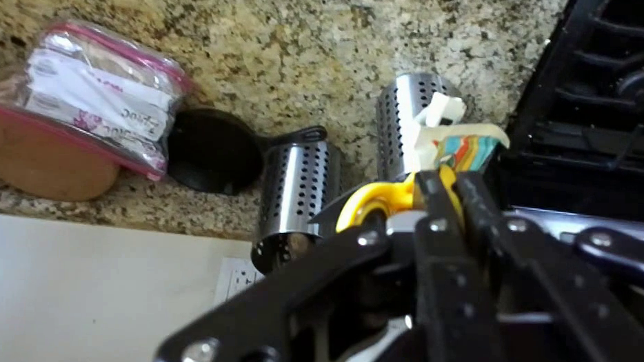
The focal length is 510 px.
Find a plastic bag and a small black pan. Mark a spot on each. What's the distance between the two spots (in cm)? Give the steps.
Plastic bag: pixel (98, 92), depth ≈ 60.3 cm
Small black pan: pixel (212, 149), depth ≈ 73.7 cm
Difference in the image plane ≈ 11.6 cm
Depth difference = 73.7 − 60.3 = 13.4 cm
Straight-line distance = √(difference in the image plane² + depth difference²) = √(11.6² + 13.4²) = 17.7 cm
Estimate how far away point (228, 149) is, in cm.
73.6
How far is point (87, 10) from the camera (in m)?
0.613
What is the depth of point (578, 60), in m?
0.635
